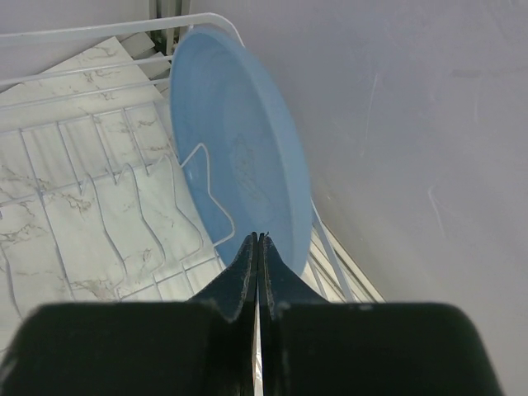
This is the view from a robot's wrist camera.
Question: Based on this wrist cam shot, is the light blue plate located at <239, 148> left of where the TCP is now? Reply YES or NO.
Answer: YES.

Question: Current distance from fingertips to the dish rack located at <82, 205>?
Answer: 0.225 m.

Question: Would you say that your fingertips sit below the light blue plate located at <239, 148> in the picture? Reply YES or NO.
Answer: YES.

